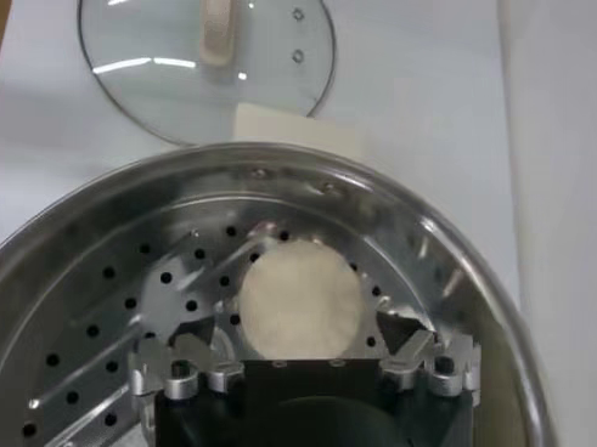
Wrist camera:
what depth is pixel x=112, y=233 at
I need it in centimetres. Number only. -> 23.0
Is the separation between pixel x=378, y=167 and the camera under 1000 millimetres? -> yes
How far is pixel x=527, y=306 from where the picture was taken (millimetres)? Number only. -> 482
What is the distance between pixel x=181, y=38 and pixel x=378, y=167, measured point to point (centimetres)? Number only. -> 26.6
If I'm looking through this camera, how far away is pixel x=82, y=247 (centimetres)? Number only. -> 21.9
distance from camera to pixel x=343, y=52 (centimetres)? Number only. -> 49.7
